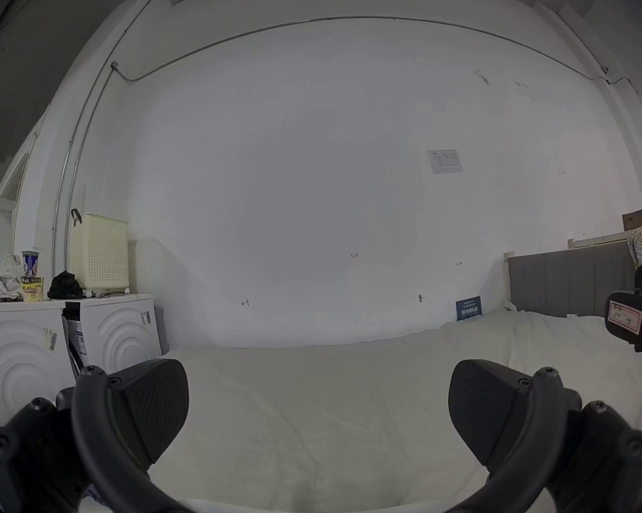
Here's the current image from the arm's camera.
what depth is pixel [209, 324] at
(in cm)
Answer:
128.2
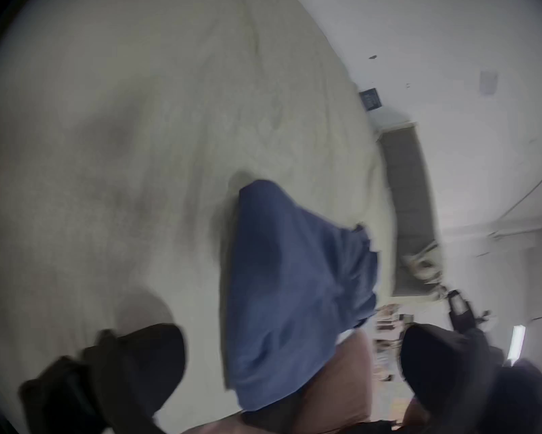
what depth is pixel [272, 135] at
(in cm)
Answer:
19.3
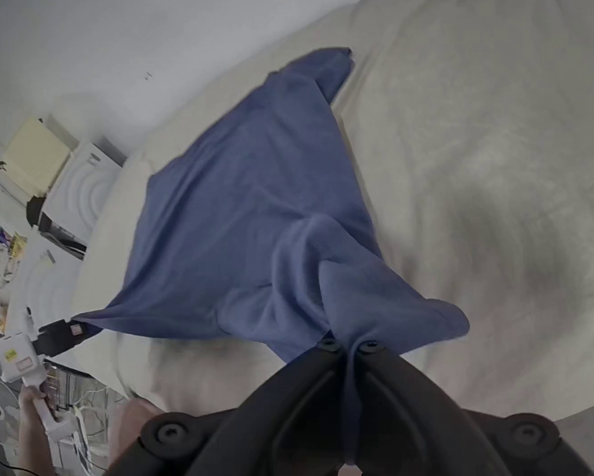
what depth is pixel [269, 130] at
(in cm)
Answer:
38.0
